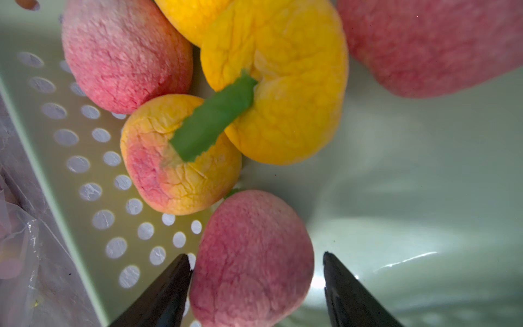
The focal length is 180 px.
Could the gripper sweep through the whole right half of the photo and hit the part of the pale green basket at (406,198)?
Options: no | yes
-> yes
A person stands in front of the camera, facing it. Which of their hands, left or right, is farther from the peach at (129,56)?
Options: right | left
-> left
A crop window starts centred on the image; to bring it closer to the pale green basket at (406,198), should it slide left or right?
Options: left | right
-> right
